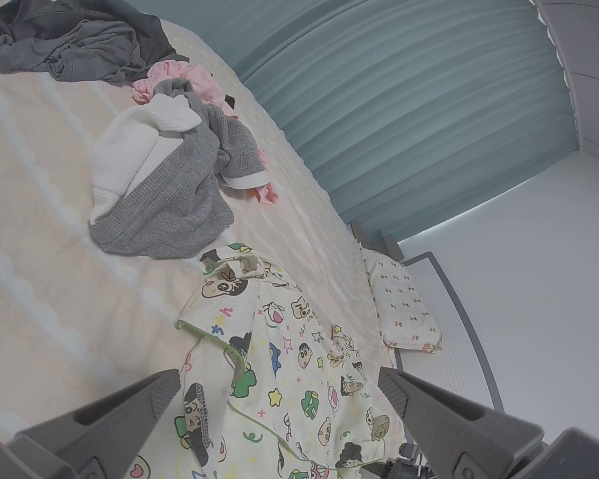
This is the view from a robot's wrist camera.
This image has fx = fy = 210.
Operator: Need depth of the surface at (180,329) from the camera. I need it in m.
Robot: approximately 0.171 m
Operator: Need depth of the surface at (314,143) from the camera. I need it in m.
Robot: approximately 1.373 m
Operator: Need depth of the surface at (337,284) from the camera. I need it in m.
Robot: approximately 0.634 m
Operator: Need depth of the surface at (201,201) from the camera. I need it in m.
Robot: approximately 0.247 m
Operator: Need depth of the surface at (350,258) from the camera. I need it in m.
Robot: approximately 0.996 m
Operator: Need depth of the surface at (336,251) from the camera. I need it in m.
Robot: approximately 0.825 m
